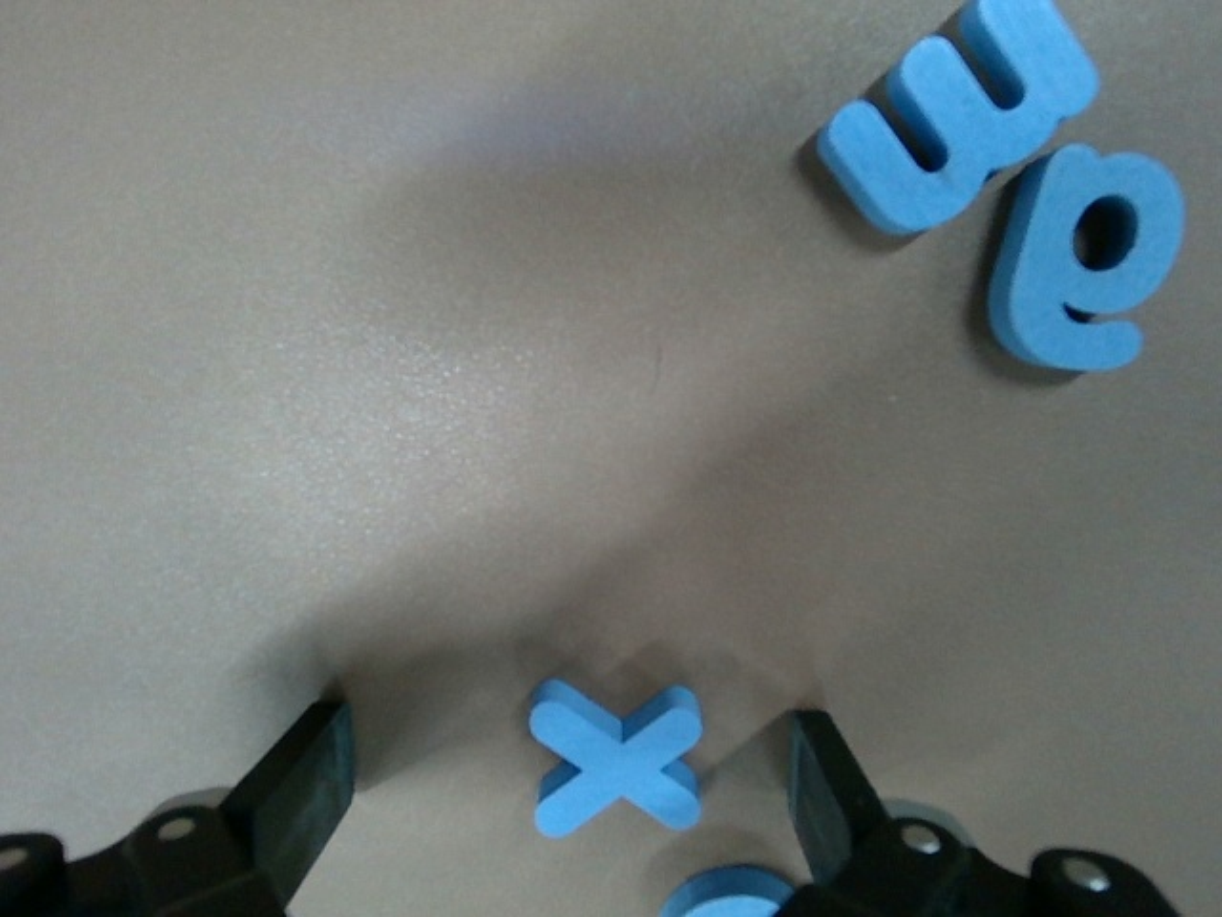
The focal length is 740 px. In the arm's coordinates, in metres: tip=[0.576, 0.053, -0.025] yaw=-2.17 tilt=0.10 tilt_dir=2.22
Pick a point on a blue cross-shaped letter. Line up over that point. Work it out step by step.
Blue cross-shaped letter: pixel (617, 759)
Where the gripper would land: (570, 746)
Offset right in the picture ≈ 0.012 m
Offset up in the picture ≈ 0.013 m
Picture right, in the arm's axes = (cos(yaw), sin(yaw)) = (cos(-2.17), sin(-2.17)) = (-0.564, -0.826)
Picture up, in the arm's axes = (-sin(yaw), cos(yaw)) = (0.826, -0.564)
Move = offset right × picture right + offset up × picture up = 0.012 × (-0.564, -0.826) + 0.013 × (0.826, -0.564) = (0.004, -0.017) m
Goal = tip + move = (0.576, 0.053) + (0.004, -0.017) = (0.580, 0.036) m
Distance to move = √(0.004² + (-0.017)²) = 0.017 m
Lined up before the move (within 0.02 m)? 0.017 < 0.02, so yes
